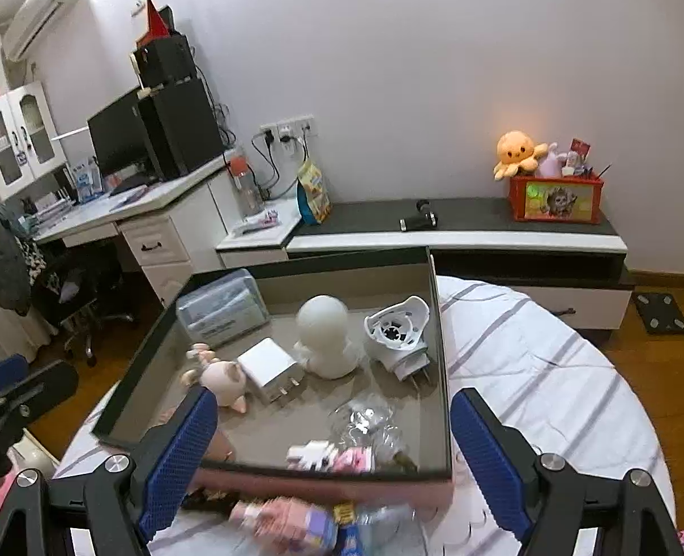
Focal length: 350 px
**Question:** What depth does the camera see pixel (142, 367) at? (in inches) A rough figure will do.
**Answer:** I'd say 12 in.

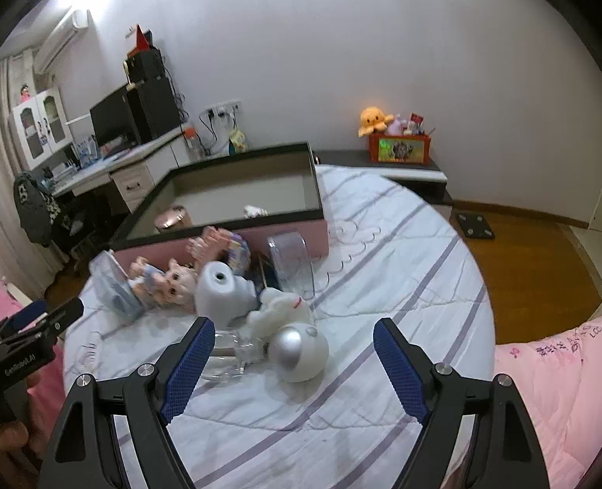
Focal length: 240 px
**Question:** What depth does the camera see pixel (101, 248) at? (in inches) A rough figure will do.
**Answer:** I'd say 61 in.

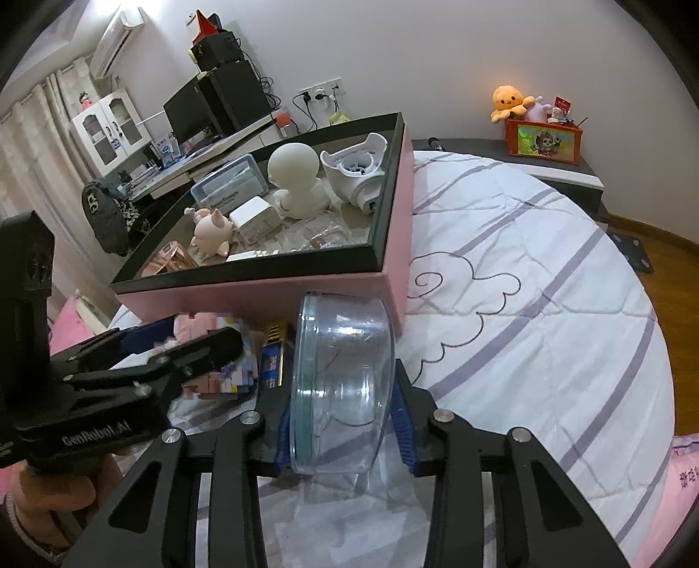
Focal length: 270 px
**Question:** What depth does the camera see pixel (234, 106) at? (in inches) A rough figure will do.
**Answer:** I'd say 38 in.

